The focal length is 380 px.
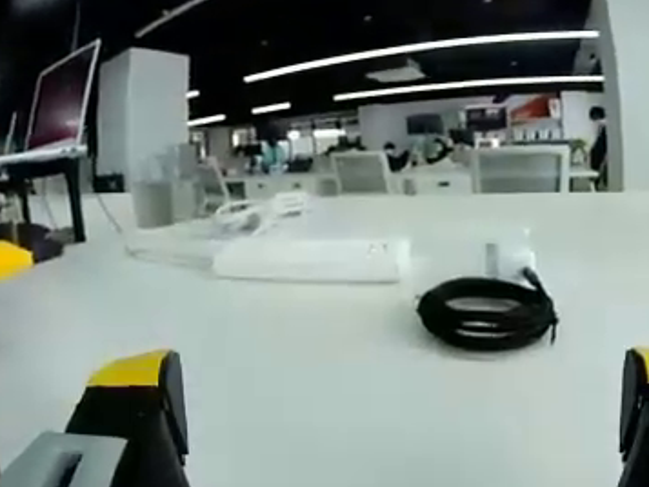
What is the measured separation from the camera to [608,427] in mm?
116

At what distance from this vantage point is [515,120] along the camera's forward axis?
14.813 feet

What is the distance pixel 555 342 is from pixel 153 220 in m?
4.676

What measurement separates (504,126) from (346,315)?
5.174 metres

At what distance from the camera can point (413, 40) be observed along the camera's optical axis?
428.6 cm

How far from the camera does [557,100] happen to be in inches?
167.19

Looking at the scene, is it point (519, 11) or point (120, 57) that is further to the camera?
point (120, 57)

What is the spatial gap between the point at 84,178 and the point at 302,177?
3720 mm

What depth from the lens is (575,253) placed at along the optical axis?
0.389 metres

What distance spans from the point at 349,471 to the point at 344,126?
5.417 meters

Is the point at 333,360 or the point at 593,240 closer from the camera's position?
the point at 333,360

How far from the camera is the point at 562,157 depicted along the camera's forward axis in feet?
4.485

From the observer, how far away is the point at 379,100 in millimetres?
5263

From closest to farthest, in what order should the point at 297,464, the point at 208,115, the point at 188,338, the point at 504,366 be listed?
the point at 297,464 → the point at 504,366 → the point at 188,338 → the point at 208,115

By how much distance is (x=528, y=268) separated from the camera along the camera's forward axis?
0.282 meters

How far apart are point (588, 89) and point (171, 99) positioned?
18.208ft

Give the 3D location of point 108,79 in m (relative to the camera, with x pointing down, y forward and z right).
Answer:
(-2.050, 4.313, -3.081)

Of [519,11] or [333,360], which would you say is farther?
[519,11]

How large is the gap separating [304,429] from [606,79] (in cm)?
317.7

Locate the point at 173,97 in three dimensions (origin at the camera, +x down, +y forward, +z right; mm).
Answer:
(-1785, 4461, -2030)

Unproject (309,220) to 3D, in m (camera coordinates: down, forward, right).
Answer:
(-0.044, 0.758, -0.029)

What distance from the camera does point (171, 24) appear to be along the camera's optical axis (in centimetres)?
398.9

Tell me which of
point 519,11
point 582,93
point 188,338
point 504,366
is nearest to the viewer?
point 504,366
